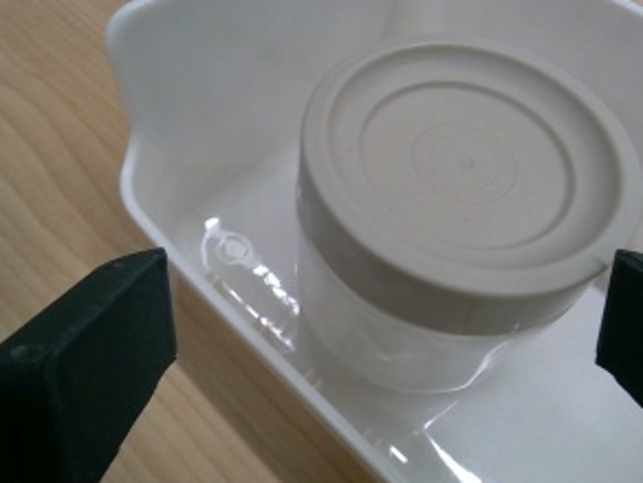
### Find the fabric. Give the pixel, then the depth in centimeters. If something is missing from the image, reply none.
none

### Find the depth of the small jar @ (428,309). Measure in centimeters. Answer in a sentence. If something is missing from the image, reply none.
I'd estimate 9.9 centimetres.

